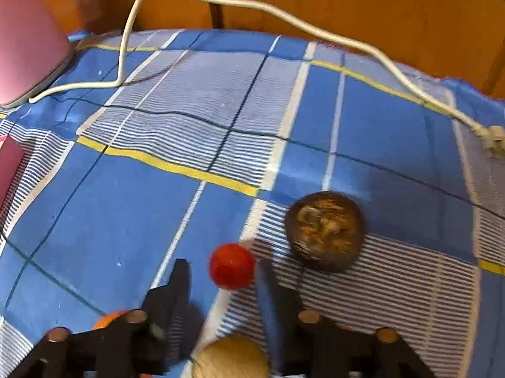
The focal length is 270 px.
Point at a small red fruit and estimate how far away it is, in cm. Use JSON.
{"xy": [232, 266], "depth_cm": 12.7}
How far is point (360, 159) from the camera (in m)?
0.171
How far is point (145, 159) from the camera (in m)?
0.190
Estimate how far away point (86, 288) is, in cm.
14.4
